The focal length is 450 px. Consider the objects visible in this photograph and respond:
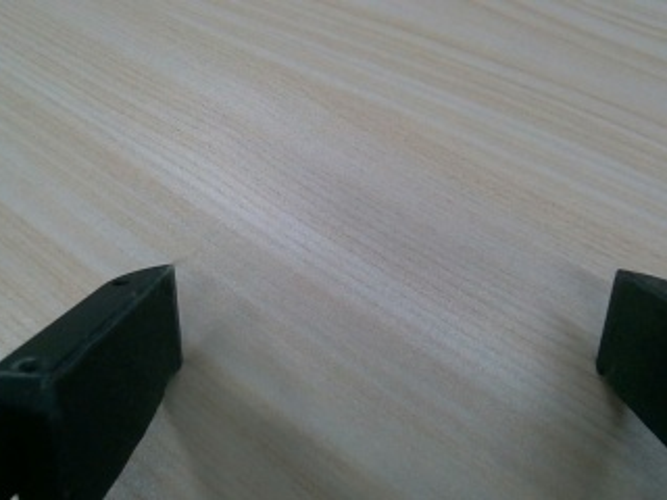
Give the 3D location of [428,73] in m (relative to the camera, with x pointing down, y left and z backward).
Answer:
(-0.054, -0.029, -0.139)

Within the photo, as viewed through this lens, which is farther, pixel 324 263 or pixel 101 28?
pixel 101 28

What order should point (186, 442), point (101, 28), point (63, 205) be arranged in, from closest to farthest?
point (186, 442)
point (63, 205)
point (101, 28)

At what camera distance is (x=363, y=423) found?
93 mm

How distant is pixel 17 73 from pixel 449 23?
0.455 feet

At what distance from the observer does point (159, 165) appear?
0.410ft

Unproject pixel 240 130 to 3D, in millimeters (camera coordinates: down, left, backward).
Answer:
(-34, 26, -130)

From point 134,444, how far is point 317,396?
0.037 metres

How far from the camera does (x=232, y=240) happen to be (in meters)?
0.114

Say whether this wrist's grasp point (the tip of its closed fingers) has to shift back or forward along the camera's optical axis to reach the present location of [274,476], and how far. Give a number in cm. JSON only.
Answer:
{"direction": "back", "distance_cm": 2.3}

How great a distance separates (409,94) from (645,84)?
0.239 feet

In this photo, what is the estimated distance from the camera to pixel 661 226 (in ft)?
0.371

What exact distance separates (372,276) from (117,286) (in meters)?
0.056

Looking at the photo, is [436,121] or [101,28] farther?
[101,28]

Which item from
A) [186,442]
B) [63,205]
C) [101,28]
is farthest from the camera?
[101,28]

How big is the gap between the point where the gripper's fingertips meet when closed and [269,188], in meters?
0.037

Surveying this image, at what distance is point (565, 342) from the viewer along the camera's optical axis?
0.100 m

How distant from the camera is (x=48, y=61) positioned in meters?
0.145

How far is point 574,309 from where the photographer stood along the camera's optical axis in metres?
0.103

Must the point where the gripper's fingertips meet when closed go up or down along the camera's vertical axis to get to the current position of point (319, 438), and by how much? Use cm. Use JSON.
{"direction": "down", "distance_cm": 3.2}

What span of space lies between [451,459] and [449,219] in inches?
2.20

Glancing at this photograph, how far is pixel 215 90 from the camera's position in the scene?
0.137m

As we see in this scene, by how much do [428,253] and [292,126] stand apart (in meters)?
0.054

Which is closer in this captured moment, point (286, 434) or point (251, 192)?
point (286, 434)

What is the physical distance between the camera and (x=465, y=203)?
117mm

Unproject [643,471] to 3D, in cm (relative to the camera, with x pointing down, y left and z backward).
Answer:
(4.4, -6.1, -8.8)

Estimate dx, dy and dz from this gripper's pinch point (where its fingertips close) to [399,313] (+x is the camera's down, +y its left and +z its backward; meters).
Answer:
(0.008, -0.004, 0.008)
